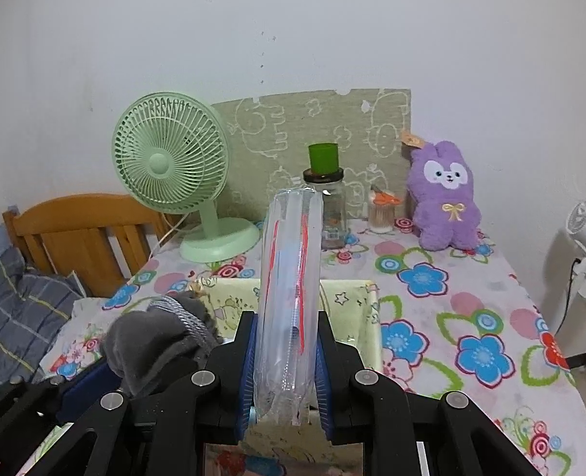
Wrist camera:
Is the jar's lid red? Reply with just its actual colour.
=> Green
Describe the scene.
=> A dark gripper holds a clear, crinkly plastic item with a red line above a table with a colourful floral cover. A cream patterned bin and a grey plush item are close by, with a pale green fan, a jar and a purple plush toy farther back. A wooden chair stands to the left against a plain light wall.
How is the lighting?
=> The scene is lit brightly enough to see the objects clearly.
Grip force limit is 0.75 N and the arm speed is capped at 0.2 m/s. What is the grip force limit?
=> The grip force limit is 0.75 N.
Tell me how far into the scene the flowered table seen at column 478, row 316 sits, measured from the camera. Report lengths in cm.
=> Approx. 34.1 cm.
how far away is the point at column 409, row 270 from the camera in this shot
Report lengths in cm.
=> Approx. 46.0 cm.
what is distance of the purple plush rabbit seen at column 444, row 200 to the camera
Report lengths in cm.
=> Approx. 48.4 cm.
